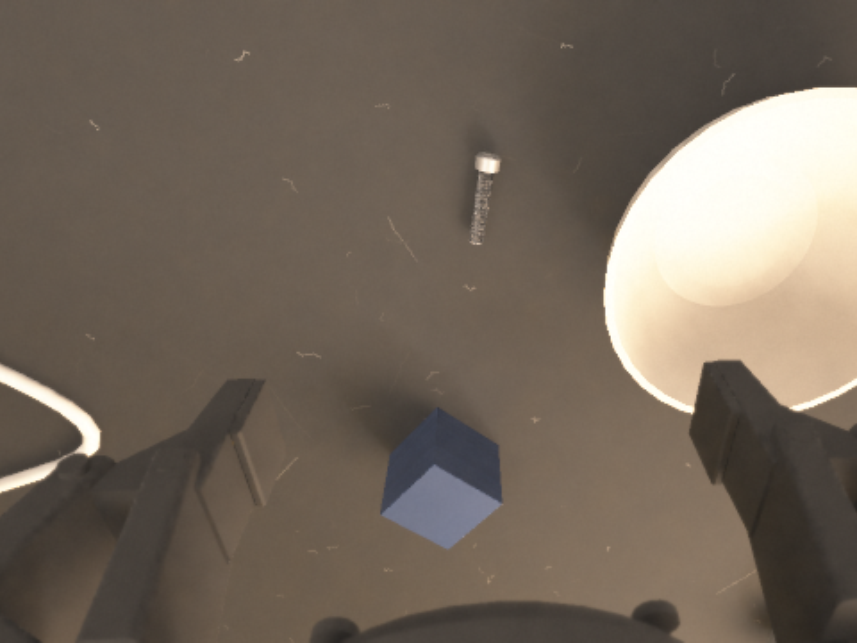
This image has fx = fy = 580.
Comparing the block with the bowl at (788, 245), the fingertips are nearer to the block.
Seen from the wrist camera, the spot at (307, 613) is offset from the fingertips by 11.3 centimetres left.
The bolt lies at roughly 22.1 centimetres from the camera.
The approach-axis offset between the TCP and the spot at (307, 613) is 11.8 centimetres.
